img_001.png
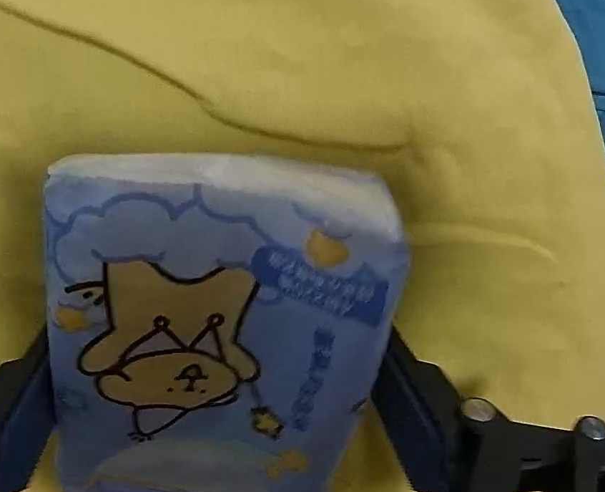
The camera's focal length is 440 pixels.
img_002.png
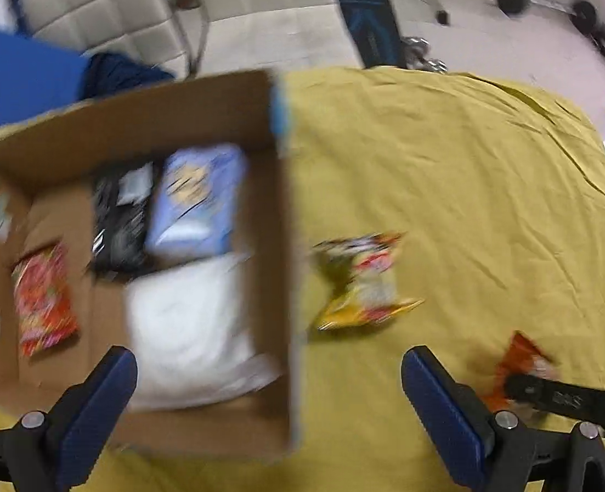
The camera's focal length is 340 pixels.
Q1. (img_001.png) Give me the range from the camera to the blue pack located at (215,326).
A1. About 3.1 inches.

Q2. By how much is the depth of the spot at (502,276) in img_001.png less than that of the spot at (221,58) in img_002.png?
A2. 26.3 inches.

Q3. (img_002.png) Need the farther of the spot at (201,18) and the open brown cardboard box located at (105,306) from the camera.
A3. The spot at (201,18).

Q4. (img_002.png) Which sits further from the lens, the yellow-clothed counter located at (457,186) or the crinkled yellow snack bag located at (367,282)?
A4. The yellow-clothed counter.

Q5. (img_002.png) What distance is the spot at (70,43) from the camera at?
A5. About 25.1 inches.

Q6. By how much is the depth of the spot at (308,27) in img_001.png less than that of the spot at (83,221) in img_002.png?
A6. 8.8 inches.

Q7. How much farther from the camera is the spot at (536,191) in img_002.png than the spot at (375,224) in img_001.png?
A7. 9.4 inches.

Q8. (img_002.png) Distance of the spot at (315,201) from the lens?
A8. About 12.6 inches.

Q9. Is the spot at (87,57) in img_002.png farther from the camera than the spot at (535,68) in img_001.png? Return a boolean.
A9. True

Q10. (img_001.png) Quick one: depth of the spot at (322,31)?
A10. About 3.5 inches.

